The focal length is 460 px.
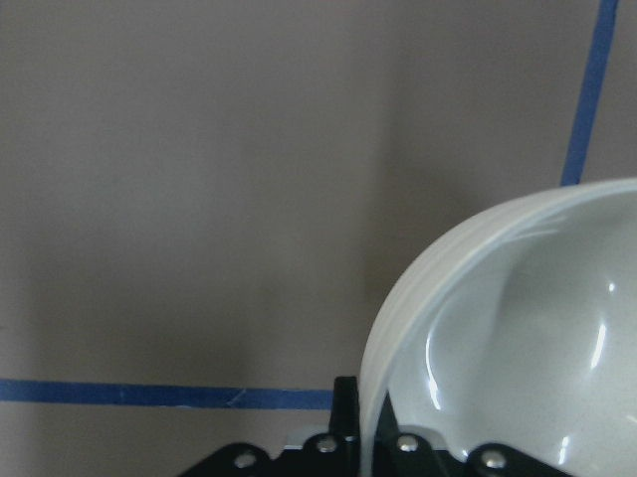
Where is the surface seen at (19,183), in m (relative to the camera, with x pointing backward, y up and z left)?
(-0.178, 0.022, 0.117)

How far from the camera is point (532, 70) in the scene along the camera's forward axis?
0.663 ft

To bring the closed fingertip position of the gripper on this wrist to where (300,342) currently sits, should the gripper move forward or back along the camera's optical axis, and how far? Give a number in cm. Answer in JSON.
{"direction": "forward", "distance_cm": 4.8}

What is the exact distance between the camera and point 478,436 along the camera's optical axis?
8.01 inches

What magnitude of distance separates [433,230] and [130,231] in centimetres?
13.0

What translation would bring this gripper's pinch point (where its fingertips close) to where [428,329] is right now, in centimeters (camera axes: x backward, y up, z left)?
(-4.2, 1.8, -3.4)

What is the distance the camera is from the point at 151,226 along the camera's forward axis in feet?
0.619

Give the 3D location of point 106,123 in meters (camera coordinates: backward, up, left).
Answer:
(-0.179, 0.045, 0.083)

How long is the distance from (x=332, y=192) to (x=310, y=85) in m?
0.045

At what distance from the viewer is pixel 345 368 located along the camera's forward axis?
0.214 m

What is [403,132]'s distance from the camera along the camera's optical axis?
0.198 m

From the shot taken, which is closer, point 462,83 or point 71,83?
point 71,83

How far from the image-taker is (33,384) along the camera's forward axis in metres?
0.193

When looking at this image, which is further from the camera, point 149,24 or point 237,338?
point 237,338

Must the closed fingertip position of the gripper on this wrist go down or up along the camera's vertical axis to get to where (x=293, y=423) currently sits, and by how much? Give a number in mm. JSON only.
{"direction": "down", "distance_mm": 28}

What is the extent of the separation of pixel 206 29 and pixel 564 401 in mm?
215

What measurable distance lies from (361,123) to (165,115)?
7.9cm

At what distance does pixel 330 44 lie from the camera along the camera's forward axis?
18.7 cm

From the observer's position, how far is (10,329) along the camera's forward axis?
7.38 inches

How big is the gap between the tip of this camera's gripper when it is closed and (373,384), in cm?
2.8

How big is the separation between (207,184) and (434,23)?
11.5 cm

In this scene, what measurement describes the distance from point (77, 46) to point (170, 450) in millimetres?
173

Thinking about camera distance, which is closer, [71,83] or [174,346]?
[71,83]

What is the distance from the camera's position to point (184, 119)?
18.3cm

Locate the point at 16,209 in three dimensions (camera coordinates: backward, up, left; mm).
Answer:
(-180, 12, 119)
